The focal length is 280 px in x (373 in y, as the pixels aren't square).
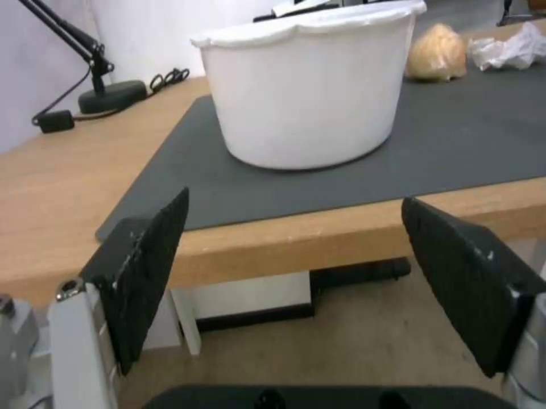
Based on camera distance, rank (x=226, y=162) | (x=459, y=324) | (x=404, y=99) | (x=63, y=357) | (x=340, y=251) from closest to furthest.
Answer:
(x=63, y=357) < (x=459, y=324) < (x=340, y=251) < (x=226, y=162) < (x=404, y=99)

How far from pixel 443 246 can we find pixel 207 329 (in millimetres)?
1123

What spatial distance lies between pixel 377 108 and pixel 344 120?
3.5 cm

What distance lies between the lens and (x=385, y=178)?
0.226 meters

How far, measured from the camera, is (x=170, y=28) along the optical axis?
2.392 feet

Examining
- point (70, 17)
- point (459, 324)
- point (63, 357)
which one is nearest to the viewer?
point (63, 357)

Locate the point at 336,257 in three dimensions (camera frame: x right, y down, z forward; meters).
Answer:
(0.046, 0.028, 0.197)

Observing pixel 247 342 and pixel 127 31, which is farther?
pixel 247 342

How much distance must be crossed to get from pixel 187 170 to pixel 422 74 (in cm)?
35.1

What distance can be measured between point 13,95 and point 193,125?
0.657 metres

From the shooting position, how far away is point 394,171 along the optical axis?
23.1cm

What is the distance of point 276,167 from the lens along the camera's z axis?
9.88 inches

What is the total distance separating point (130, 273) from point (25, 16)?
0.885 metres

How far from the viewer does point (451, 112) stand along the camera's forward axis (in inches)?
12.32

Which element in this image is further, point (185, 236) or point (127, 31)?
point (127, 31)

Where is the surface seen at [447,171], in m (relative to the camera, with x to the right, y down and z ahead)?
(0.142, -0.020, 0.221)

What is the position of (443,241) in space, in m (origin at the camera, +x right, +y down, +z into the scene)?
(0.060, 0.010, 0.096)

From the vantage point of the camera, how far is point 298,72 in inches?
7.97

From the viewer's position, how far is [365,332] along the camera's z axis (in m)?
1.012

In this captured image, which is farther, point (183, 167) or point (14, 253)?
point (183, 167)

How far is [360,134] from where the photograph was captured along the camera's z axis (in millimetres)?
239

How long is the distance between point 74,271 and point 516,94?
47.5 centimetres

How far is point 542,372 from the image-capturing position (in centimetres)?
6.7
